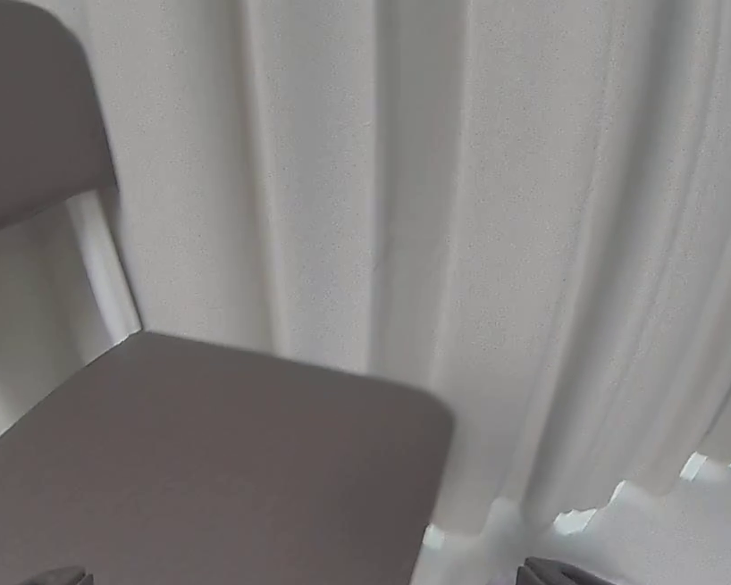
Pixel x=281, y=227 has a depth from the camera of 0.508 m.
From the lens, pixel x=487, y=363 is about 0.581 m away.
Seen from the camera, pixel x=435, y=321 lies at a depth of 0.583 m.
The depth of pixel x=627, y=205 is 0.525 m.
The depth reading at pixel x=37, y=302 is 0.447 m.
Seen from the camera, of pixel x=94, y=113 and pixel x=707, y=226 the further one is pixel x=707, y=226.
